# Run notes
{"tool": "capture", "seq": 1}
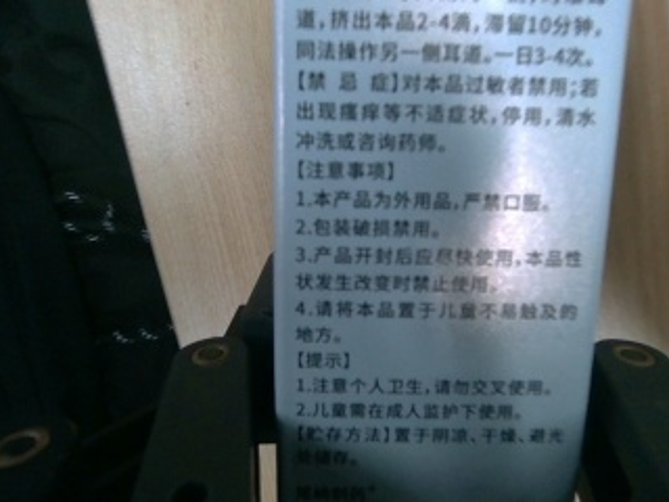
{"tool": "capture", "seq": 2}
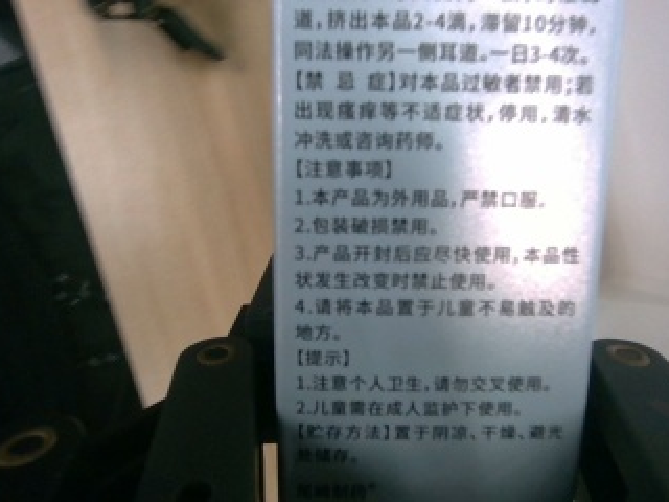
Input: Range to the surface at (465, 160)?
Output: around 0.062 meters
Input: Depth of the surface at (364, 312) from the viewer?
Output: around 0.066 meters
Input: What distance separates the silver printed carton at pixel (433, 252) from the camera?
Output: around 0.064 meters
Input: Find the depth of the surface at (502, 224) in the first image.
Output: around 0.063 meters
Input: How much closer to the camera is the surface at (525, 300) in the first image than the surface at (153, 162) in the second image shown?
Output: 0.231 meters
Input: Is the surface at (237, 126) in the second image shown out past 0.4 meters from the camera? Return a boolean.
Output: false
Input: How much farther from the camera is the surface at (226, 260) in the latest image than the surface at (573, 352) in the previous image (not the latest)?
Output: 0.233 meters
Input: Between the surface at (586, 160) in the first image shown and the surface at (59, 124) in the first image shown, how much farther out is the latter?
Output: around 0.132 meters
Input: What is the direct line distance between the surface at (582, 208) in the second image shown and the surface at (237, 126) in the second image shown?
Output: around 0.261 meters
